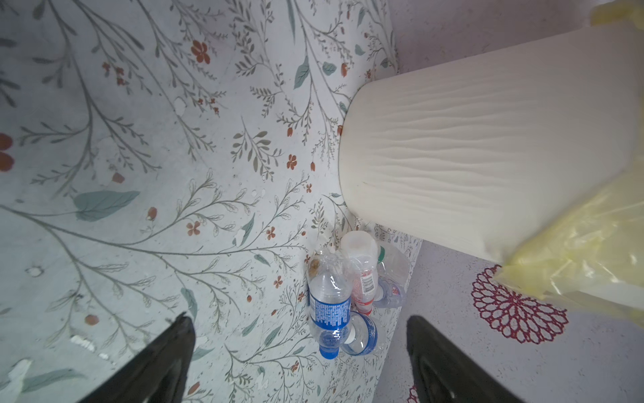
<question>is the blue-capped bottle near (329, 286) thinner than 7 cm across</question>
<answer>yes</answer>
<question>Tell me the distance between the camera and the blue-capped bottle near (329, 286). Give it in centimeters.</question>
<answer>Approximately 28.0 cm.</answer>
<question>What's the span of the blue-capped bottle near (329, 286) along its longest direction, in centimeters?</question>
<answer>Best guess, 15.0 cm.</answer>
